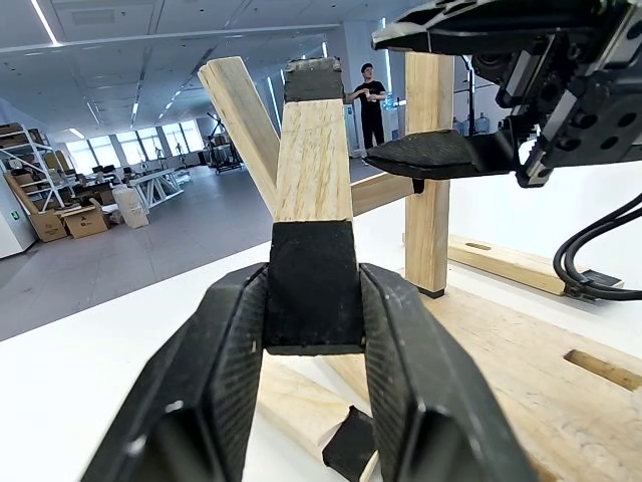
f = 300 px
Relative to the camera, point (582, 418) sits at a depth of 15.9 centimetres.
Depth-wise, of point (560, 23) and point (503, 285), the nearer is point (560, 23).
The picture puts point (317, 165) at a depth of 11.1 centimetres.
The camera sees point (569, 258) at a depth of 27.1 centimetres.
